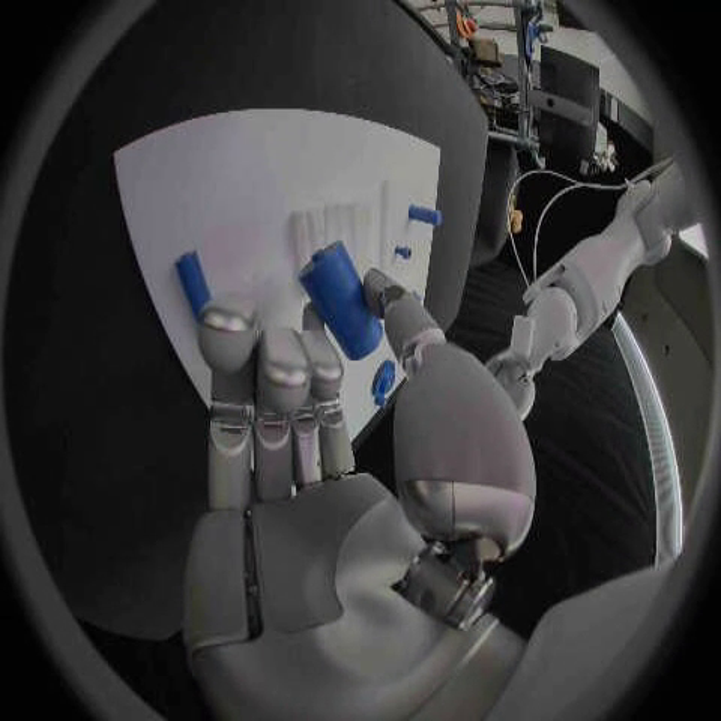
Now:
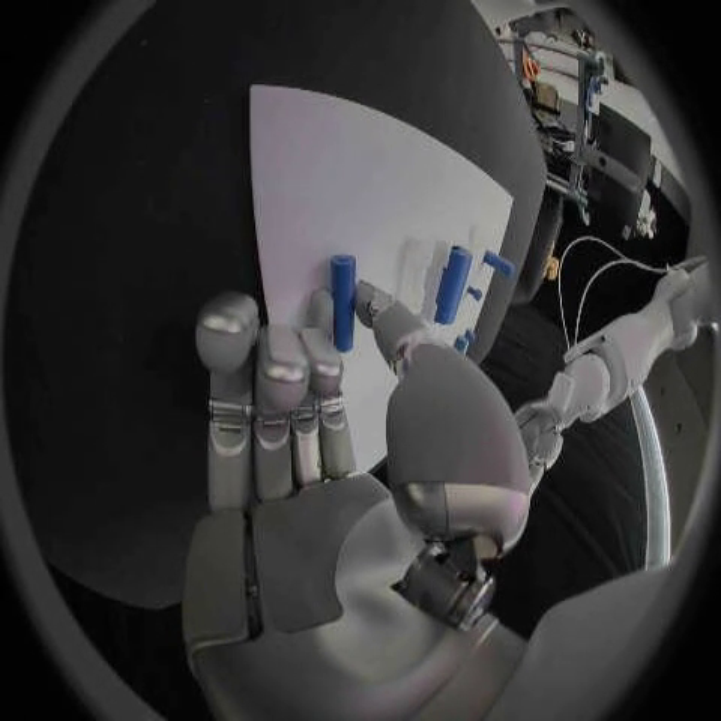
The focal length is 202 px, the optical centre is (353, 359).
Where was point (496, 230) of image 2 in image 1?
[422, 184]
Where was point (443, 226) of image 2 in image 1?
[338, 190]
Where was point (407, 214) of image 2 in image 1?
[283, 190]
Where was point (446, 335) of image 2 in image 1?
hidden
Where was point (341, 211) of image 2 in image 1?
[205, 213]
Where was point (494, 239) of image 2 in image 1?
[423, 193]
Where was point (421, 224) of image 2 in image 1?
[304, 195]
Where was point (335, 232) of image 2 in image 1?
[204, 234]
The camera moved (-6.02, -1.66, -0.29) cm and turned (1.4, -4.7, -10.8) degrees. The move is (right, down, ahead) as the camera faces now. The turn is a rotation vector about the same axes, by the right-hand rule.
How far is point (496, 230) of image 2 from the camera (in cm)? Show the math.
Match in image 1: (422, 184)
Lens distortion: too large to triangulate
Depth ≈ 23.2 cm
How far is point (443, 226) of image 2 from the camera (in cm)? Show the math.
Match in image 1: (338, 190)
Lens distortion: too large to triangulate
Depth ≈ 15.6 cm
